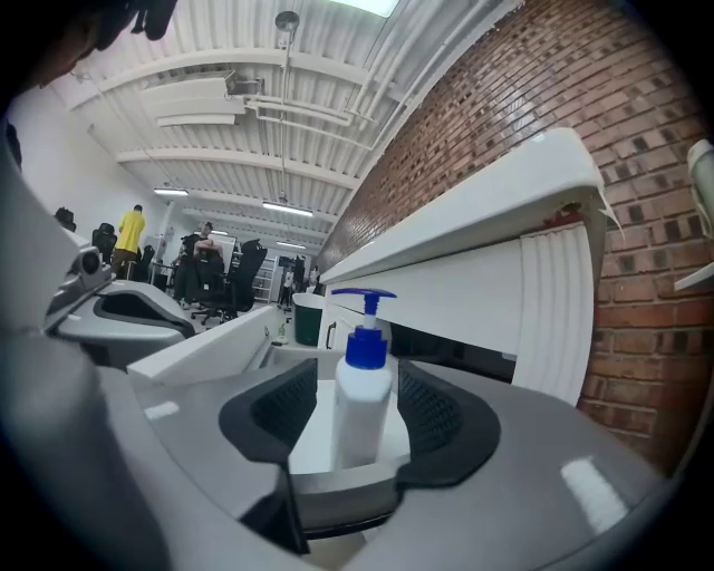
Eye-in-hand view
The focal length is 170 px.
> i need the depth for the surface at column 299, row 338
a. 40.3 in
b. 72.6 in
b
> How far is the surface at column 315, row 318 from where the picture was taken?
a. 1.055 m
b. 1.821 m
b
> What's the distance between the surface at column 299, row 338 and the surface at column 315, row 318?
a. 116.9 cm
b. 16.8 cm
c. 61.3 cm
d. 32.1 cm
d
